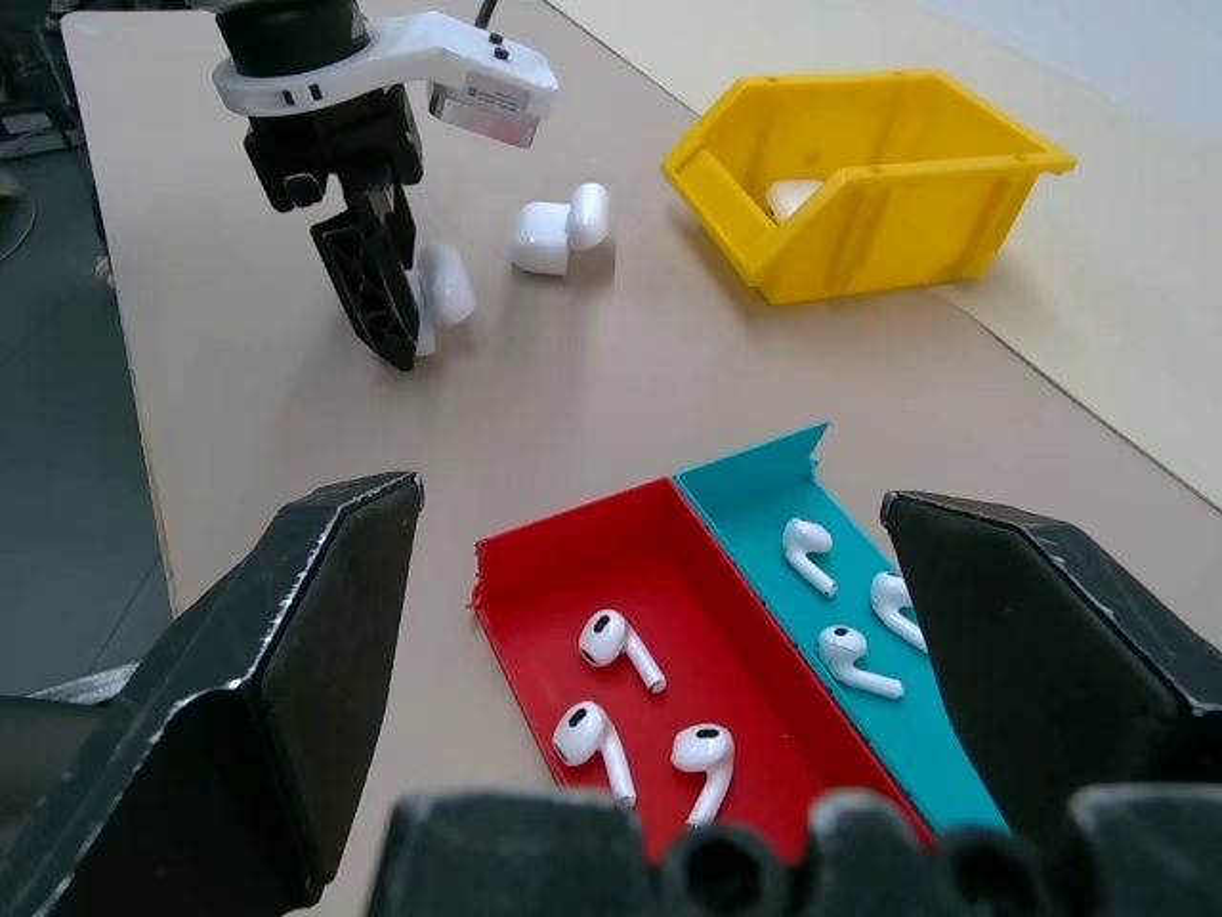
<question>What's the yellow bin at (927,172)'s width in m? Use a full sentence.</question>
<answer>Width-wise, the yellow bin at (927,172) comes in at 0.175 metres.</answer>
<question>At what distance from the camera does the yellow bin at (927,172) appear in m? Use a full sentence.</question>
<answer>The picture puts the yellow bin at (927,172) at a depth of 0.343 metres.</answer>
